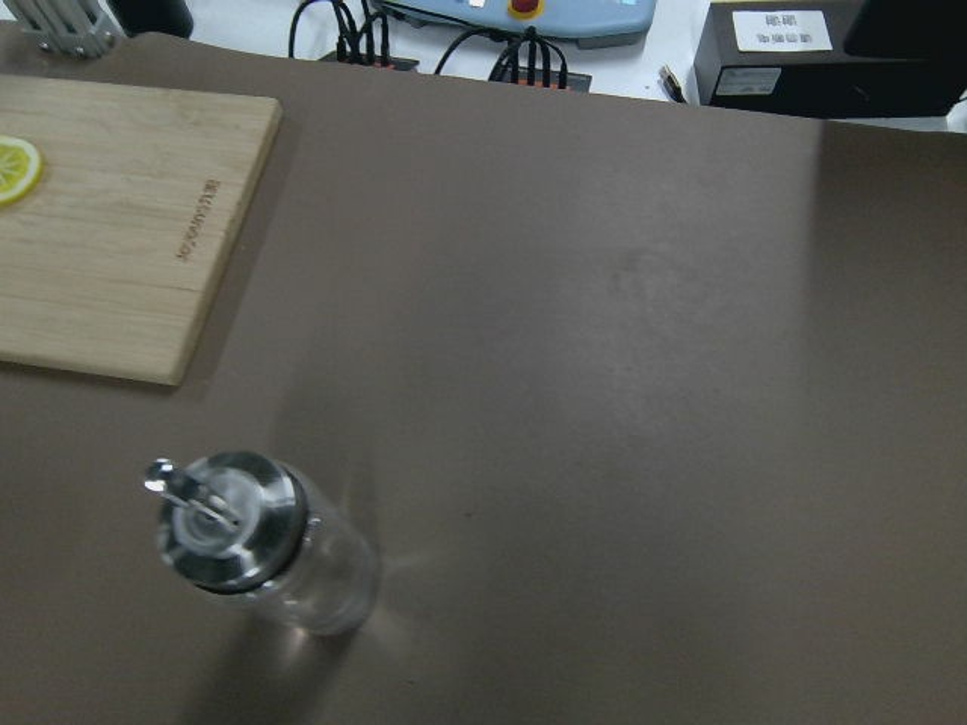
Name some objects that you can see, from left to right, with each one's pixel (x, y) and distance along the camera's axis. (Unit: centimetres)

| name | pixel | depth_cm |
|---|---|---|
| yellow lemon slice | [20, 160] | 51.5 |
| wooden cutting board | [114, 263] | 48.4 |
| black box | [834, 83] | 61.7 |

